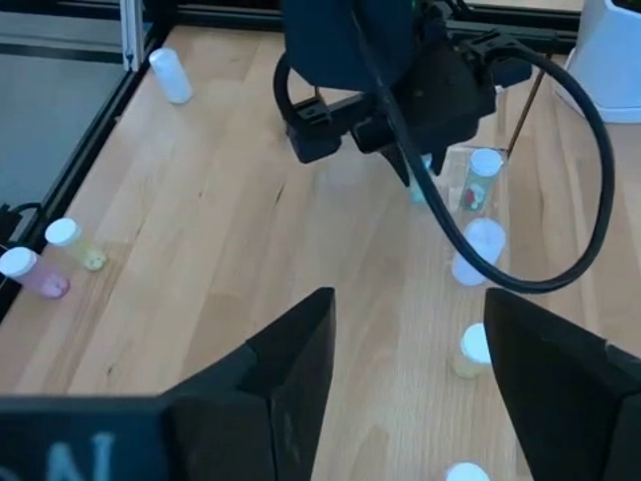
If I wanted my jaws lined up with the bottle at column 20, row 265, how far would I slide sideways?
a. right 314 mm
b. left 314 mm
b.
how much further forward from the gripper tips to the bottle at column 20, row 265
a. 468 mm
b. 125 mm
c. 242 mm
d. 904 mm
c.
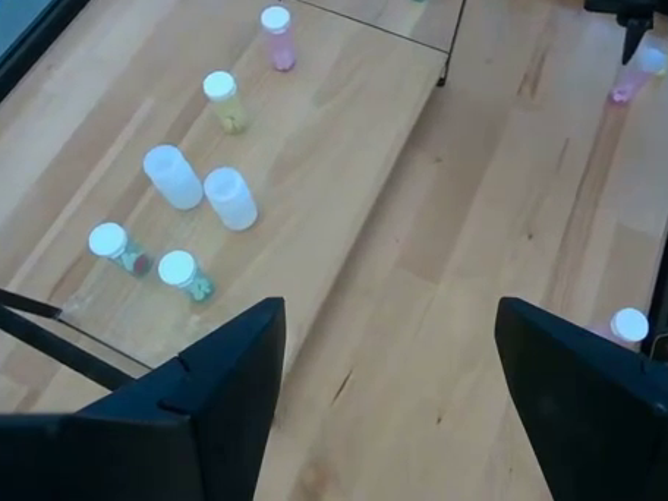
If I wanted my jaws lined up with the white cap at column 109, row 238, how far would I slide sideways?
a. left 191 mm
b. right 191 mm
a.
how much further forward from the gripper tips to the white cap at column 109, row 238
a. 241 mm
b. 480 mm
a.
